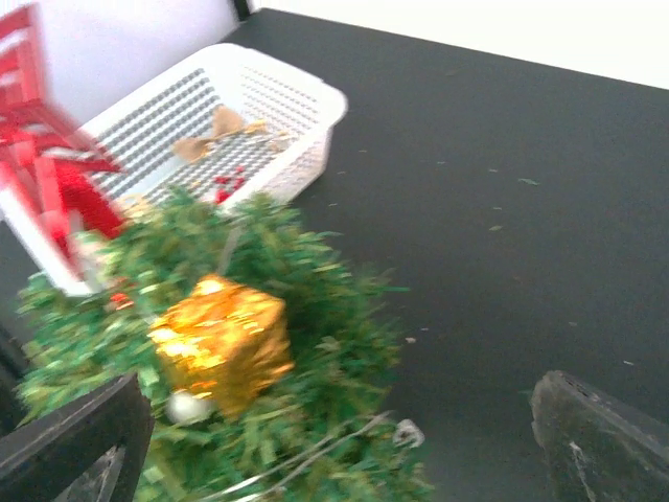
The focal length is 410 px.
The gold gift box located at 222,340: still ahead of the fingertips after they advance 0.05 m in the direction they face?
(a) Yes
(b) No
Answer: b
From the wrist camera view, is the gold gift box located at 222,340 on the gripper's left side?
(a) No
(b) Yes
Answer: b
